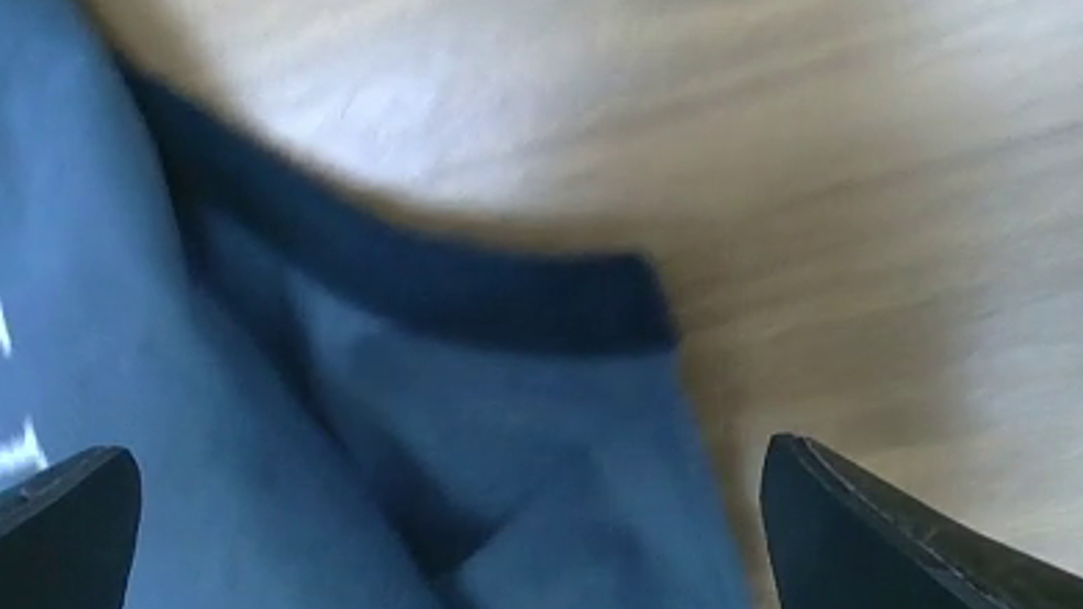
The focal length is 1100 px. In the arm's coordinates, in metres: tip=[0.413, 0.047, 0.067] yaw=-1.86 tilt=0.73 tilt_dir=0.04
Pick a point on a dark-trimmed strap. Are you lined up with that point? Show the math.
Dark-trimmed strap: pixel (535, 460)
Spot straight below the gripper: (509, 405)
Gap right in the picture ≈ 0.004 m
Gap up in the picture ≈ -0.009 m
Picture right, in the arm's axes = (cos(yaw), sin(yaw)) = (cos(-1.86), sin(-1.86)) = (-0.285, -0.958)
Picture up, in the arm's axes = (-sin(yaw), cos(yaw)) = (0.958, -0.285)
Move = gap right × picture right + gap up × picture up = 0.004 × (-0.285, -0.958) + (-0.009) × (0.958, -0.285) = (-0.010, -0.001) m
Target = tip + move = (0.413, 0.047) + (-0.010, -0.001) = (0.403, 0.046) m
Length of the move = √((-0.010)² + (-0.001)²) = 0.010 m
Lined up (within 0.02 m)? 0.010 < 0.02, so yes
